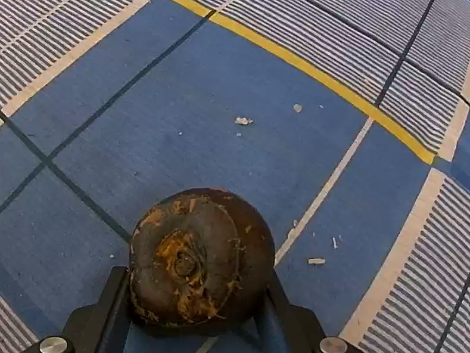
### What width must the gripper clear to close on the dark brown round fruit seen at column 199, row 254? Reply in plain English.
My estimate is 44 millimeters.

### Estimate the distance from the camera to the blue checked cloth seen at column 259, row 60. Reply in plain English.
It's 161 millimeters away.

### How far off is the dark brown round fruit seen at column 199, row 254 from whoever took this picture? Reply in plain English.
101 millimeters.

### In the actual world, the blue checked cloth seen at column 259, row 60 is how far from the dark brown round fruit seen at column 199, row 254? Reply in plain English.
approx 101 millimeters

